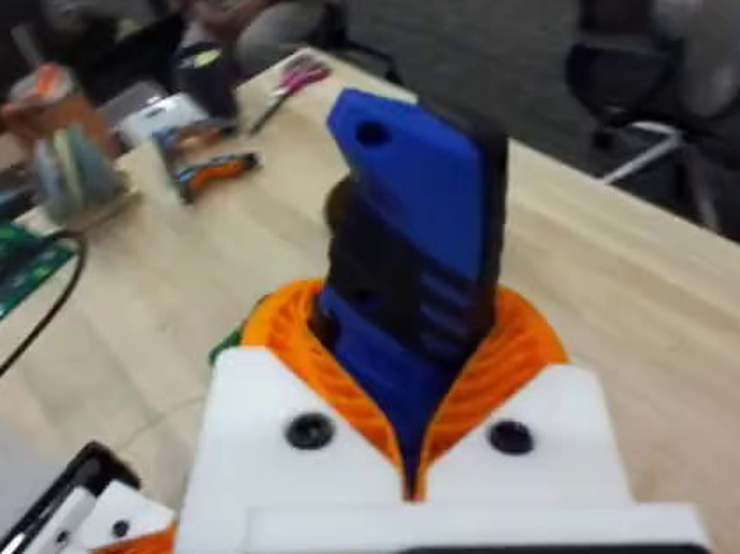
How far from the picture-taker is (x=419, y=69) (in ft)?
8.723

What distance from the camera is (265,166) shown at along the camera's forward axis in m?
0.923

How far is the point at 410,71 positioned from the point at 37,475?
2.484 meters

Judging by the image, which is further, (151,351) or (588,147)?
(588,147)

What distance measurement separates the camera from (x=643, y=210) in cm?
73.9

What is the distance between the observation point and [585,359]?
2.044 ft

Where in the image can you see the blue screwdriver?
[410,221]

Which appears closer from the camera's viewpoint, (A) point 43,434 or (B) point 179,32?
(A) point 43,434

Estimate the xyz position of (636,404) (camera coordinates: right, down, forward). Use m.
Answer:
(0.244, 0.117, 0.582)

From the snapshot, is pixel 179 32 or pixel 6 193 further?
pixel 179 32

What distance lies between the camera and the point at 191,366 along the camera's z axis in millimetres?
707

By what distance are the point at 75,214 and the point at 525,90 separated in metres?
1.935

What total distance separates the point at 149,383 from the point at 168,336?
0.062 meters

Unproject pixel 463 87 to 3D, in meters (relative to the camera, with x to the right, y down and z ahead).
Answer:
(0.370, -0.750, 2.517)

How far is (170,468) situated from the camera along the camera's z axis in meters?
0.627

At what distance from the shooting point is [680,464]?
538 millimetres

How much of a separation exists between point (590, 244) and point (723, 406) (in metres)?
0.227

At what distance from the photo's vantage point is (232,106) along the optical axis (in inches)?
39.67
